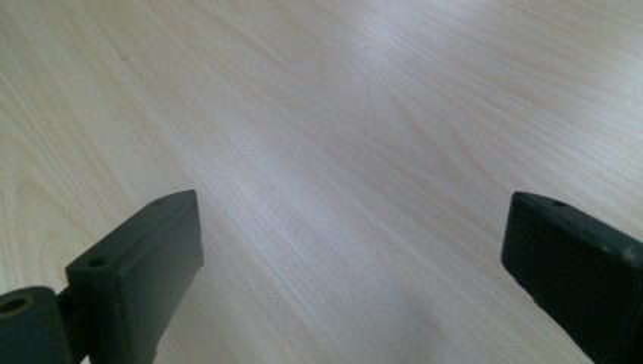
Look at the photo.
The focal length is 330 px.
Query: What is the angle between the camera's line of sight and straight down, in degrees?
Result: approx. 31 degrees
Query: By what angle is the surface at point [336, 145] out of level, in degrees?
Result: approx. 0 degrees
